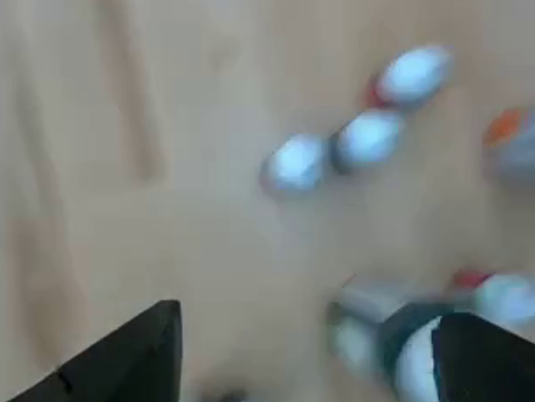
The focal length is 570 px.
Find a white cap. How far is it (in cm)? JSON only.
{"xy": [416, 76], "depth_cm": 19.9}
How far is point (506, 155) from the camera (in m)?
0.23
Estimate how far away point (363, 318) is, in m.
0.19
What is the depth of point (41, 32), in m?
0.22
